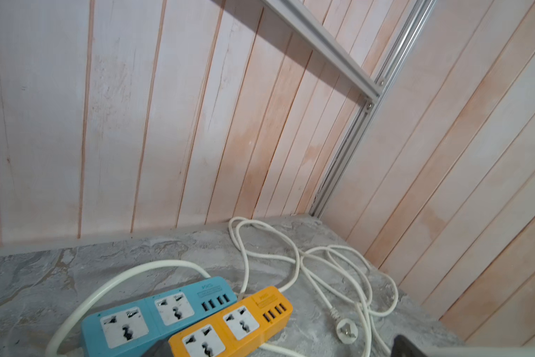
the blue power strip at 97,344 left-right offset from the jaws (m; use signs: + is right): -0.164
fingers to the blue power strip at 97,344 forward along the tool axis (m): 0.075
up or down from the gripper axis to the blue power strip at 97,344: down
